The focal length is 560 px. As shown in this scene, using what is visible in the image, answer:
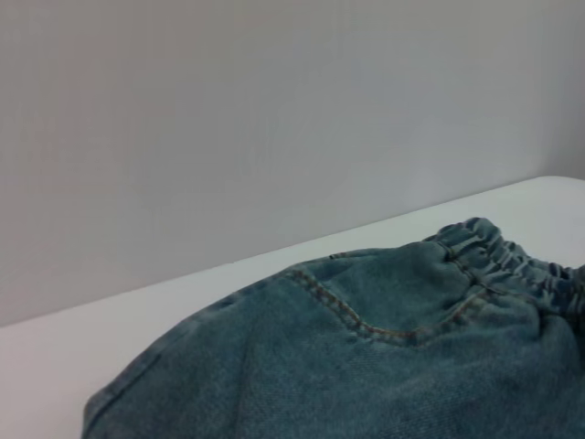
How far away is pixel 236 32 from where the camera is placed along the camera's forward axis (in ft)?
1.25

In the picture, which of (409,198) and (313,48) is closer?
(313,48)

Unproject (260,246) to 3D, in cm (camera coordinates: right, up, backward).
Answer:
(-2.1, -2.0, -44.0)

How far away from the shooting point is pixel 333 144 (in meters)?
0.46

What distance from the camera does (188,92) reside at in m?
0.37

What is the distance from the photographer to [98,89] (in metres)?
0.34

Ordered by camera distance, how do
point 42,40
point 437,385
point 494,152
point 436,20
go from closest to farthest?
1. point 437,385
2. point 42,40
3. point 436,20
4. point 494,152

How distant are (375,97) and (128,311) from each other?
10.57 inches

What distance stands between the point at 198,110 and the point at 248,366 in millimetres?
183

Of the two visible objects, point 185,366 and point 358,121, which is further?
point 358,121

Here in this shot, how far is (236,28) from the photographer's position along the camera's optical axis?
1.251 feet

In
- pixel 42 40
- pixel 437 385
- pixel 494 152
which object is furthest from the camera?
pixel 494 152

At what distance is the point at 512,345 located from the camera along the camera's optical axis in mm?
296

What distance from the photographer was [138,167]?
361 millimetres

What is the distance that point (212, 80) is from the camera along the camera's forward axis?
0.38 meters

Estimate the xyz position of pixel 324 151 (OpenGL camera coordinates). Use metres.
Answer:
(0.032, 0.057, -0.456)

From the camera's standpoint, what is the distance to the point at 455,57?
0.52m

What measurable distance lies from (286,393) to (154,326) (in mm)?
110

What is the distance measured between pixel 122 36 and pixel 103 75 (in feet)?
0.09

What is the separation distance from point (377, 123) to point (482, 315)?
0.722 ft

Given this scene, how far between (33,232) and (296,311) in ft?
0.53

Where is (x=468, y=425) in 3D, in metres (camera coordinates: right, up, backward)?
(0.081, -0.091, -0.251)

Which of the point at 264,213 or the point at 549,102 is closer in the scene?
the point at 264,213
